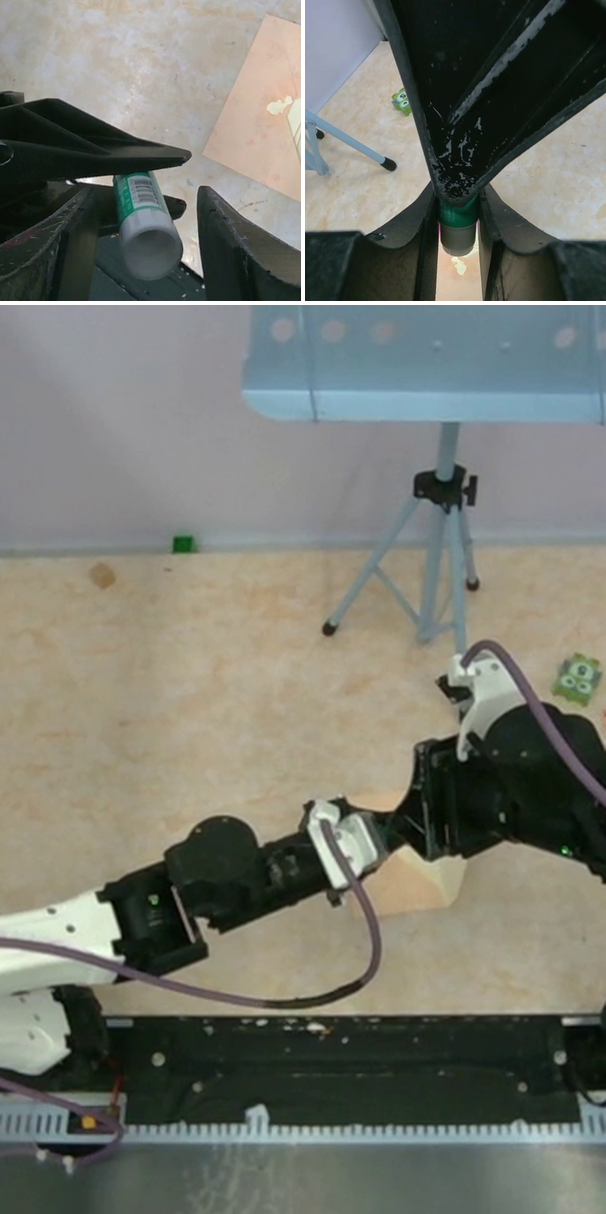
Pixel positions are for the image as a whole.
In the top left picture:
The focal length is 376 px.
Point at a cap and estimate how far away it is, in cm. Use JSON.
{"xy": [151, 246], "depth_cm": 11.7}
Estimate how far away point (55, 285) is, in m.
0.08
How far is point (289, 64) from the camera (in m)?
0.38
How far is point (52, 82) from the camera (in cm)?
48.1
